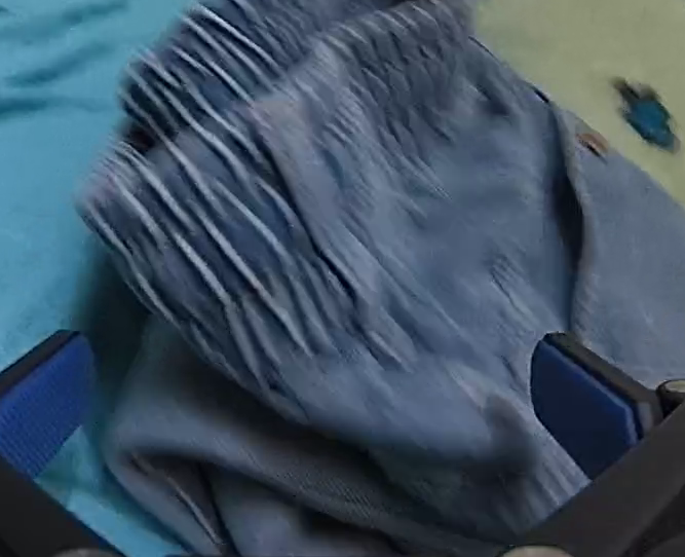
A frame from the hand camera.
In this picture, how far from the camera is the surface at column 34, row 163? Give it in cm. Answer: 24.2
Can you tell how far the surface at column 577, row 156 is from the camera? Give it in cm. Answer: 27.4
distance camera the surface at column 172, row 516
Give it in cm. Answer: 18.0
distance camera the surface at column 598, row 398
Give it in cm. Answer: 11.9
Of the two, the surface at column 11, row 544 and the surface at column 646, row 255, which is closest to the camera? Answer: surface at column 11, row 544
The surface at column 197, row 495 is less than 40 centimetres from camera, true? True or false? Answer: True.
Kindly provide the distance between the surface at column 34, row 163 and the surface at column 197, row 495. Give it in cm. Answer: 12.9
